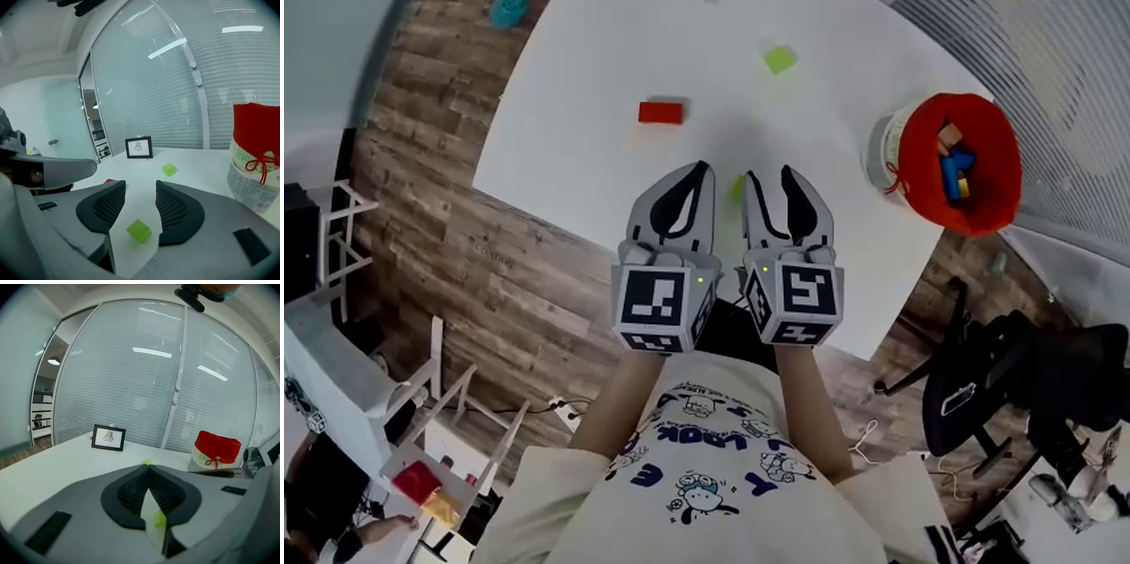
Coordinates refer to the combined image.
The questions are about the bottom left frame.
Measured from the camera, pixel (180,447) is 55 cm away.
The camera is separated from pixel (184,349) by 44 cm.
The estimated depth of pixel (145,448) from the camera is 47 cm.
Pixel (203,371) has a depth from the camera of 45 cm.
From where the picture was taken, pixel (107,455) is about 33 cm away.
